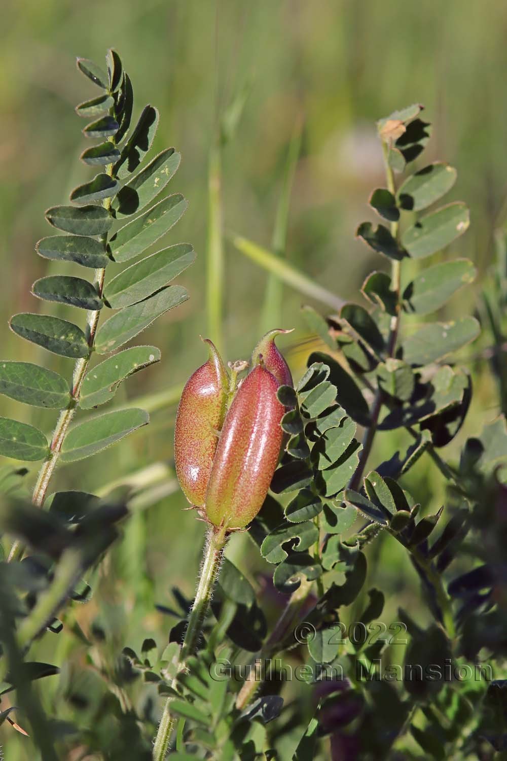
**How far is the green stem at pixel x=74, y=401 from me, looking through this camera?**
Close to 7.8 inches.

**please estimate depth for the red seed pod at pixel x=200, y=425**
Roughly 7.2 inches from the viewpoint.

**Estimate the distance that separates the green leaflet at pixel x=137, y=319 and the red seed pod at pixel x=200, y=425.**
It's about 1.0 inches.

